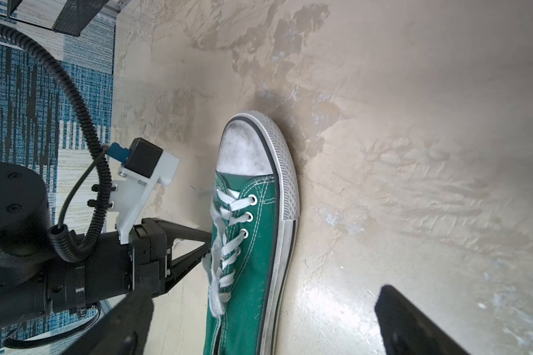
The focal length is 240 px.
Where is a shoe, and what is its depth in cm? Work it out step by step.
Location: (255, 201)
Edge pixels: (212, 243), (290, 254)
Size in pixels = √((290 − 212)² + (254 − 243)²) = 79 px
Physical size ≈ 7.5 cm
Depth = focal length × physical size ÷ size in pixels = 240 × 7.5 ÷ 79 = 22.8 cm
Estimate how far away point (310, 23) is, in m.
0.215
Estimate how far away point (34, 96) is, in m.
0.583
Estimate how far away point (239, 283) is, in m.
0.228
